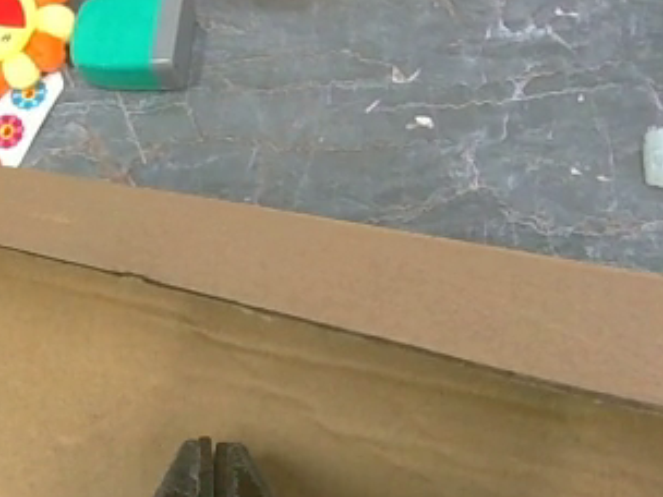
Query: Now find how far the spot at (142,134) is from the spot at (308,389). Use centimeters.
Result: 26.6 cm
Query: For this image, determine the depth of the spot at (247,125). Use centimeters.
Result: 38.3 cm
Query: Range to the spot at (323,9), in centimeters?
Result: 40.1 cm
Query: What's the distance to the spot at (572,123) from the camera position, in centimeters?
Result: 36.7 cm
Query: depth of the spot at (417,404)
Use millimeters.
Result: 143 mm
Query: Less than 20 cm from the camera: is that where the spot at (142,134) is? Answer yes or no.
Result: no
